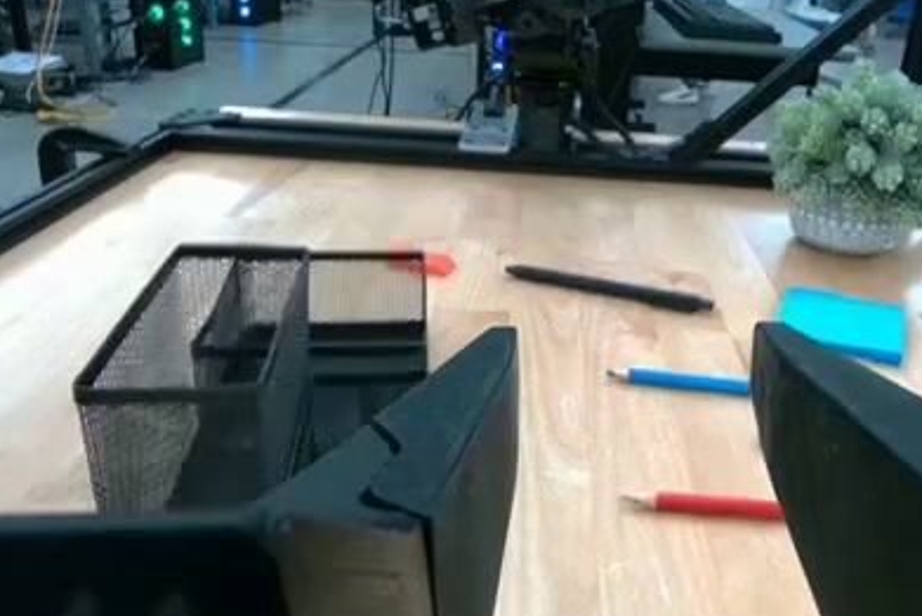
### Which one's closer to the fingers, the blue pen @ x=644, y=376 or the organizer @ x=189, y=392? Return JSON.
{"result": "organizer"}

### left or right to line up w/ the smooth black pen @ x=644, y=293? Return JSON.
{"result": "right"}

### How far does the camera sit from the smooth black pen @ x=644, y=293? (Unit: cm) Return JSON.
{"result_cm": 51}

